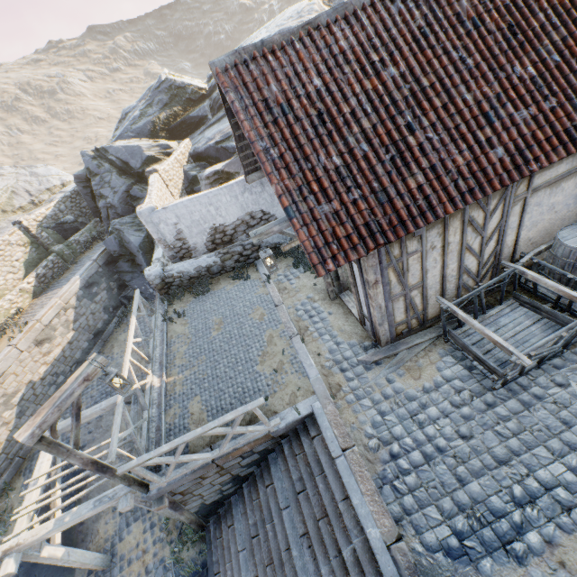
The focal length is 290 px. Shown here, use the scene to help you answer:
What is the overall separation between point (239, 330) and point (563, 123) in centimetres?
846

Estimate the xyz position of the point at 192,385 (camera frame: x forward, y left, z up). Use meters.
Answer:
(7.84, 2.61, -2.64)

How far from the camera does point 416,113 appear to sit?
508cm

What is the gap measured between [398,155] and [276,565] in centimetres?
816

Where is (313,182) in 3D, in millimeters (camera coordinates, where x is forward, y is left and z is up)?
(4930, -424, 1810)

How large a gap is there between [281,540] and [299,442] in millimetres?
1824

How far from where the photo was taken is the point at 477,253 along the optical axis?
598 cm

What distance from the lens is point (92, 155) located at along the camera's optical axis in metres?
18.0

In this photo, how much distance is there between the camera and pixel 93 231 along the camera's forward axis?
19812mm

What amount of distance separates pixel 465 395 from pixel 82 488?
1285cm

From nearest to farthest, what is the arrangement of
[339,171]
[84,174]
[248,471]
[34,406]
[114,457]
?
[339,171], [114,457], [248,471], [34,406], [84,174]

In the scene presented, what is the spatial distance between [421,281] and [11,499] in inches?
642

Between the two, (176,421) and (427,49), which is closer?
(427,49)

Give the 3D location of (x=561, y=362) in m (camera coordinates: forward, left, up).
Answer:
(5.41, -5.12, -1.40)

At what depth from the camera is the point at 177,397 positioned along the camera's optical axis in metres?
7.72

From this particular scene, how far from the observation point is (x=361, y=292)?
6316 mm

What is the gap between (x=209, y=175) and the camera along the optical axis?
14.0 metres

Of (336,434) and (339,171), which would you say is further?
(336,434)

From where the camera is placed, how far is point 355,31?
528 cm

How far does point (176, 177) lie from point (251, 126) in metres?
13.3

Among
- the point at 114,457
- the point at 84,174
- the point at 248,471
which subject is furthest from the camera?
the point at 84,174

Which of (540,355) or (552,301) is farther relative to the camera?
(552,301)

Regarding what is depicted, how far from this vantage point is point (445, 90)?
16.9 ft
